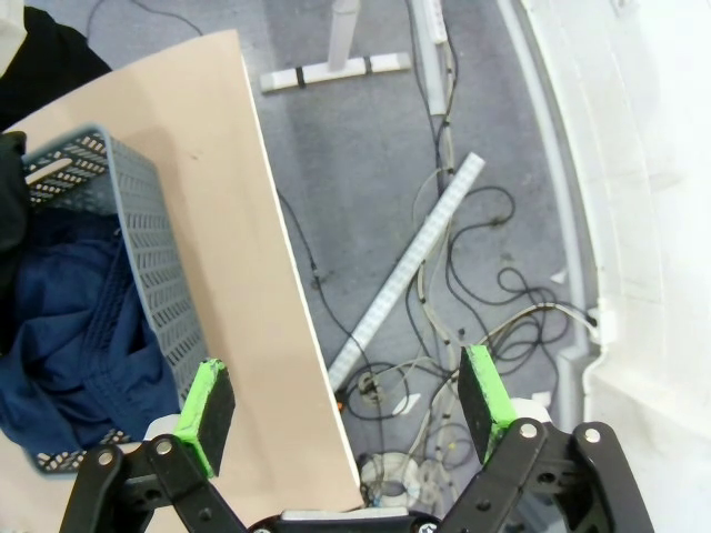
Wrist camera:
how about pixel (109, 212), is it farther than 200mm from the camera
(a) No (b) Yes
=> (b) Yes
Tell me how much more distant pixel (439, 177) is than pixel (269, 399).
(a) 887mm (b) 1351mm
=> (a) 887mm
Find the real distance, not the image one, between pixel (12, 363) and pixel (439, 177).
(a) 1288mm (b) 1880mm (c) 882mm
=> (a) 1288mm
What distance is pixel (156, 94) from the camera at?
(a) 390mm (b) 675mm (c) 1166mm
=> (a) 390mm
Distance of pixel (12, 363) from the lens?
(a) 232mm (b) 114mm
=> (a) 232mm
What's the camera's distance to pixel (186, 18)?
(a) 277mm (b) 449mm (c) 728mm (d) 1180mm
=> (d) 1180mm
